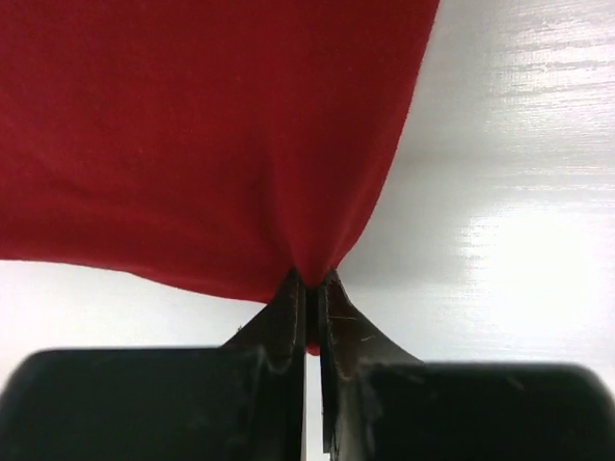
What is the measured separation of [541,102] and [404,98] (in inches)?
1.44

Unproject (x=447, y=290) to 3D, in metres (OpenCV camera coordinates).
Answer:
(0.049, 0.021, 0.141)

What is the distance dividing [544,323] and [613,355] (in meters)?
0.025

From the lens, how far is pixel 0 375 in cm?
26.0

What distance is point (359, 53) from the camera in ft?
0.364

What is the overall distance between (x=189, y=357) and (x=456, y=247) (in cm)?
11.5

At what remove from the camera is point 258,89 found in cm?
12.5

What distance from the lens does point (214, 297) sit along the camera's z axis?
0.174 meters

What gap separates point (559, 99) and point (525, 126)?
0.034 feet

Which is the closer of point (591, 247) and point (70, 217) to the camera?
point (591, 247)

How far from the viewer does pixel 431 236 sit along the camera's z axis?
0.134m

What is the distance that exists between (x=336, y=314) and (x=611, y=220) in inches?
3.42

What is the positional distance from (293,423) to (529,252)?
0.336ft

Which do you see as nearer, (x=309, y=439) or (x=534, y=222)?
(x=534, y=222)

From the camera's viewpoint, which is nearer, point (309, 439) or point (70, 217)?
point (70, 217)

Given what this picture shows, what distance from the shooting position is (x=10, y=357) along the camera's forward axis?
0.247 metres

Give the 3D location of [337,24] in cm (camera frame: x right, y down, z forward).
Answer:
(0.8, -5.6, 10.9)

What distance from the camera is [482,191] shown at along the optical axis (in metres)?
0.123

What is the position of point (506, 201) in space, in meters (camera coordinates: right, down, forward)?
(0.061, -0.009, 0.122)

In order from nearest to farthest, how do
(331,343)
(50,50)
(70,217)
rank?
(331,343) → (50,50) → (70,217)

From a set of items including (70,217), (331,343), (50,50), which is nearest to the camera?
(331,343)

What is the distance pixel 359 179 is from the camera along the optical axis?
12.7 centimetres

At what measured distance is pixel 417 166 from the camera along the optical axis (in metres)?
0.125
